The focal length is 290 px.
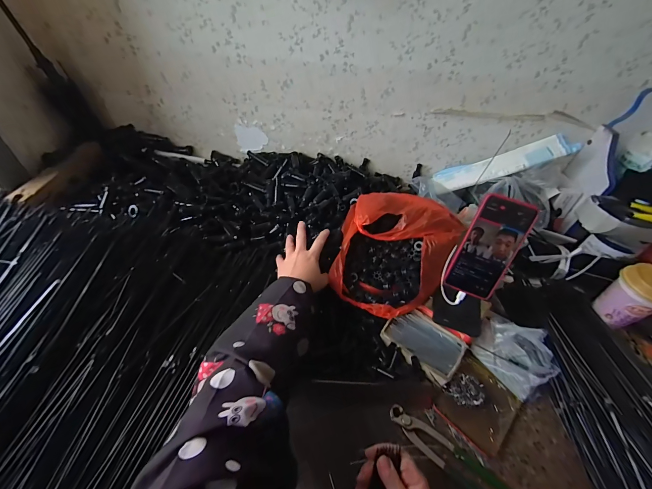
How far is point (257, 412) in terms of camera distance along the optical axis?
269 mm

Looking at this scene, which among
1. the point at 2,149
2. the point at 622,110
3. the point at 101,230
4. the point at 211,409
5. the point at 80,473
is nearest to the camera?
the point at 211,409

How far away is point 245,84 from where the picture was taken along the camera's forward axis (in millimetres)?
648

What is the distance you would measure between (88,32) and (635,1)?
1060mm

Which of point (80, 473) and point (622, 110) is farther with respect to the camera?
point (622, 110)

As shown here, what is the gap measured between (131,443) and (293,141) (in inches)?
26.02

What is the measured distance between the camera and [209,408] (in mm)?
261

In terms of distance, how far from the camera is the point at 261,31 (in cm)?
57.1

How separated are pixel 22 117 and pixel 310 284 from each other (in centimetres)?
70.0

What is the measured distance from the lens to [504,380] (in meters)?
0.484

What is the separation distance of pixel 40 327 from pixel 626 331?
3.552ft

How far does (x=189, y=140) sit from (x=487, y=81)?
722 millimetres

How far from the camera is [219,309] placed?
0.493 m

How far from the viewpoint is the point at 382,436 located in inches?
16.65

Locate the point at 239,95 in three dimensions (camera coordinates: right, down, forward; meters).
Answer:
(-0.200, -0.346, 0.667)

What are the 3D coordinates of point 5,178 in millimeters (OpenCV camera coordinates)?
(-624, -128, 557)

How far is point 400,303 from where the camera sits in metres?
0.523

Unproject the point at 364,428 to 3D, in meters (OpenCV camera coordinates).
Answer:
(0.057, 0.273, 0.426)

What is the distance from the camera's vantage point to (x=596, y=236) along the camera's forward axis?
0.663m

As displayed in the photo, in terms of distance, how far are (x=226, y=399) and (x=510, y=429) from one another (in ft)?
1.427

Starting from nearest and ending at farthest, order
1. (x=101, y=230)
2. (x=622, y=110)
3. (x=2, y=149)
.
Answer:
(x=101, y=230), (x=2, y=149), (x=622, y=110)

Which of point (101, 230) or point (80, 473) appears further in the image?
point (101, 230)

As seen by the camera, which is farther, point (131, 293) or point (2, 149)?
point (2, 149)
